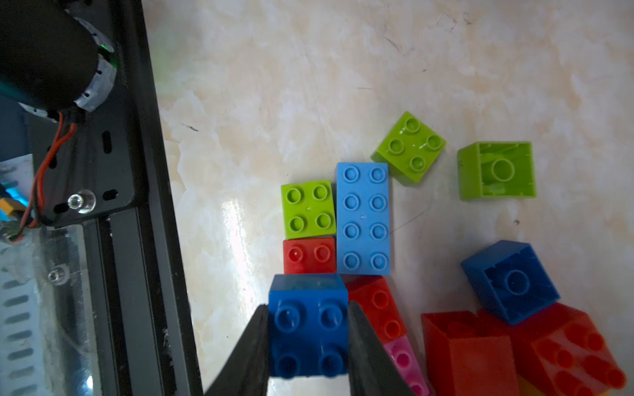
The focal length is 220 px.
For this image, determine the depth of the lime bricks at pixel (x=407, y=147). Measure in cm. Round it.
14 cm
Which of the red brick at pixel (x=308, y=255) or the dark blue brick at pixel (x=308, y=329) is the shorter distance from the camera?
the dark blue brick
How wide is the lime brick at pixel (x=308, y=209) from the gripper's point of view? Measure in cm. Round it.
3 cm
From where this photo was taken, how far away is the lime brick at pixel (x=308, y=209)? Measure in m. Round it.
0.14 m
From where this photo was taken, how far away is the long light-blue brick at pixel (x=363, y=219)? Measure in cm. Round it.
13 cm
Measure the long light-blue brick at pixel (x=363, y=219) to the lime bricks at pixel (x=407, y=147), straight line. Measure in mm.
51 mm
